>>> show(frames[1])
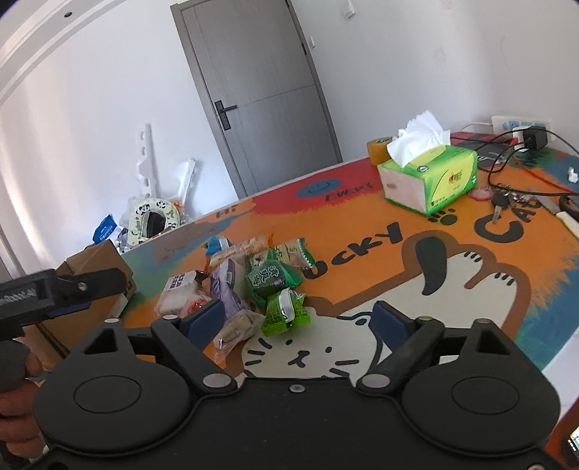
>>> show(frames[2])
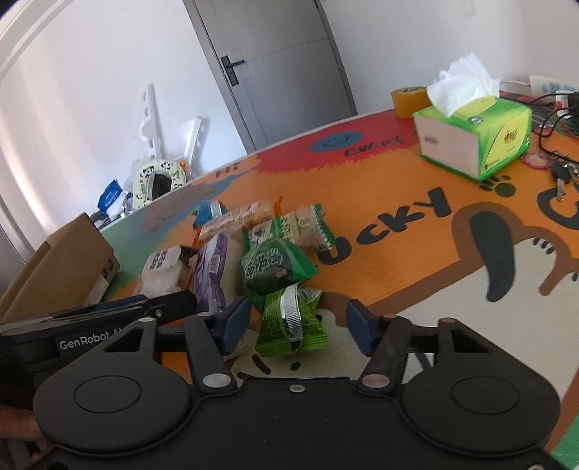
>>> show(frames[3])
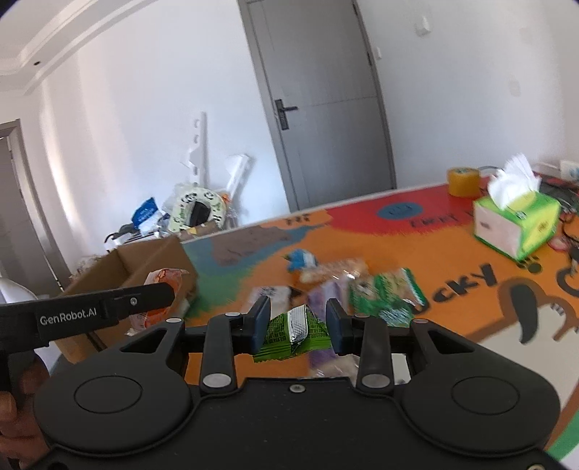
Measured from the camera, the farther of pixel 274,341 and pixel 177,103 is pixel 177,103.
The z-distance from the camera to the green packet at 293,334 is 12.5 centimeters.
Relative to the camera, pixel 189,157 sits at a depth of 177.6 centimeters.
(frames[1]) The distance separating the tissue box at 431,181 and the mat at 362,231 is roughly 11.4 centimeters.
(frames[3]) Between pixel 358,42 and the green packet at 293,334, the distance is 216.3 centimeters.
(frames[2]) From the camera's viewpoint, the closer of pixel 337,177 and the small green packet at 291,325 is the small green packet at 291,325.
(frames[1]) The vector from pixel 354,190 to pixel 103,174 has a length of 209.2 centimeters.
